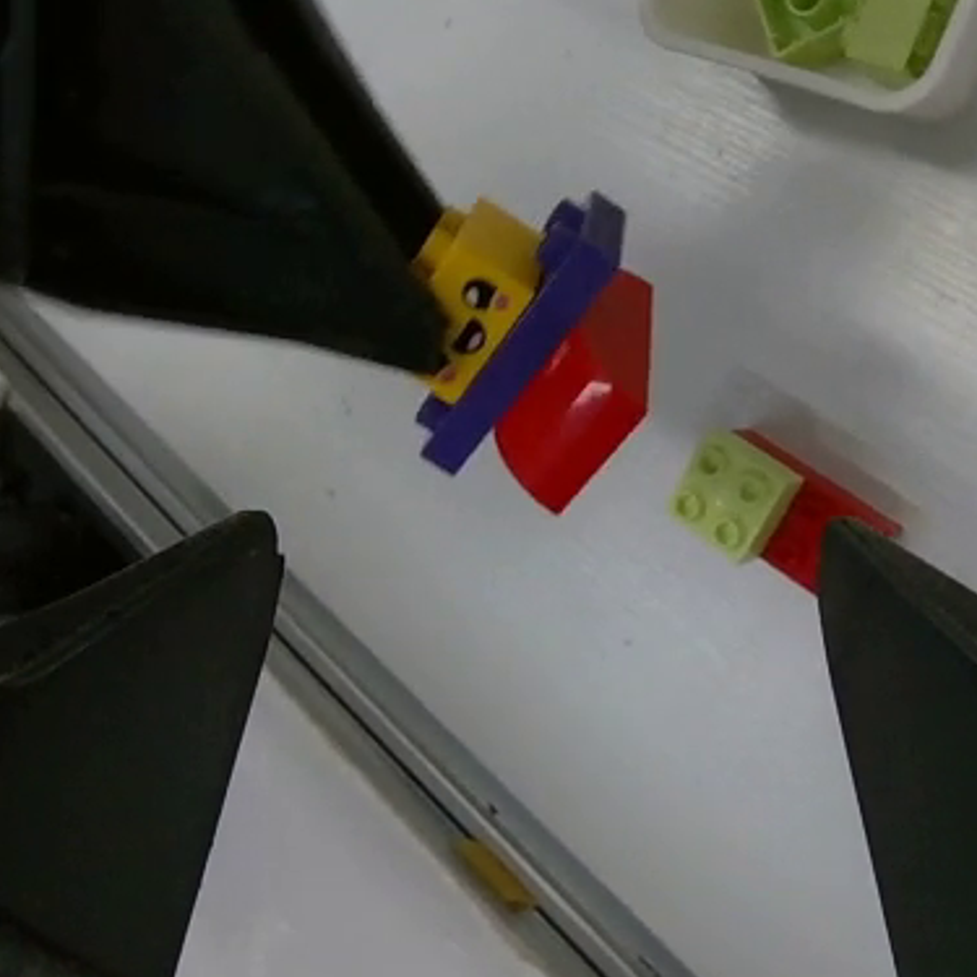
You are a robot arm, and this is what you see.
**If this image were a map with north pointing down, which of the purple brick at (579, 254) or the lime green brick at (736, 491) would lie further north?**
the lime green brick

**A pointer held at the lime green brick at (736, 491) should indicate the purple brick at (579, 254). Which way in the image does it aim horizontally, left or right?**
left

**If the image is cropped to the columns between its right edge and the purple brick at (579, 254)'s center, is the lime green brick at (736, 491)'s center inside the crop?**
yes

